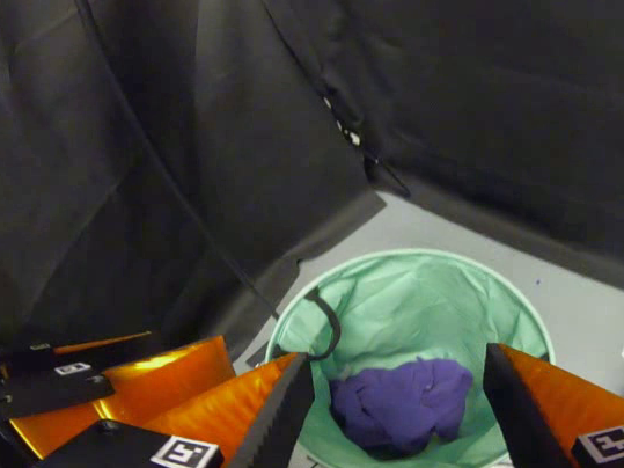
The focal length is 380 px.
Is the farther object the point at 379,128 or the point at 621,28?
the point at 379,128

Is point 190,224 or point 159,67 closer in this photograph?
point 159,67

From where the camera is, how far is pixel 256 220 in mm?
1259

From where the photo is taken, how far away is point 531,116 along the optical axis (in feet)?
2.209

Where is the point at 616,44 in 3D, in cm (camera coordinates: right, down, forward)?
(51.0, -37.0, 40.2)

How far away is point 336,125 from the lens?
3.780ft

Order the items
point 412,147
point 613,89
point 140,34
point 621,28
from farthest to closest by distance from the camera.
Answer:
point 412,147, point 140,34, point 613,89, point 621,28

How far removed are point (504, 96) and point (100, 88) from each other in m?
0.950

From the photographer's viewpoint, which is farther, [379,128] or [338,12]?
[379,128]

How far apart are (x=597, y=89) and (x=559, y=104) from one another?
99 millimetres

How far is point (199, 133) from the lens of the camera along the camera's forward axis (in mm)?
1003

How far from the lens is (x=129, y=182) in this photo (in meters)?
0.910

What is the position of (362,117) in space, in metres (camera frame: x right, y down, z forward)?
(0.149, -0.407, 1.093)

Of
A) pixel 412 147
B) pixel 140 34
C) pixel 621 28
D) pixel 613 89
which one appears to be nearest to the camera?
pixel 621 28

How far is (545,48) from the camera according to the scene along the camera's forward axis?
1.688ft

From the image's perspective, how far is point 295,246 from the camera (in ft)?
4.595

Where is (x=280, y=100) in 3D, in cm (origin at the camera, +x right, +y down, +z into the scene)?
(-10.3, -43.5, 102.1)

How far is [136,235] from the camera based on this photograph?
3.234 ft

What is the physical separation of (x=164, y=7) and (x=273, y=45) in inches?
13.17

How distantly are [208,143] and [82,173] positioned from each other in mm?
383

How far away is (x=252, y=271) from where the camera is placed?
1363 millimetres

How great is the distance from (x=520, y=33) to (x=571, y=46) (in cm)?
10.5

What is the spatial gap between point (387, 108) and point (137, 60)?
0.698 metres
